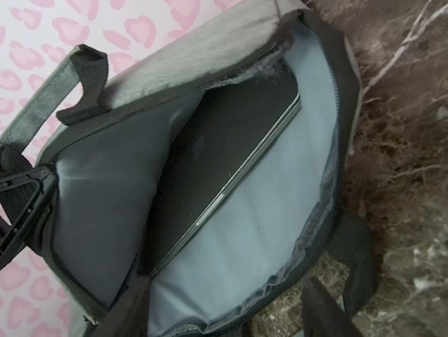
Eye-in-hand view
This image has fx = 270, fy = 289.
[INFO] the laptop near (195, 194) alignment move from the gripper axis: Left by 0.037 m / down by 0.124 m
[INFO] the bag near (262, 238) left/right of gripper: Right
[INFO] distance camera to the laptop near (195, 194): 0.339 m
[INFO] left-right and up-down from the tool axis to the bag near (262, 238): Right by 0.037 m / down by 0.112 m
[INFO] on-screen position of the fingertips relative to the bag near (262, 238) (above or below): Below
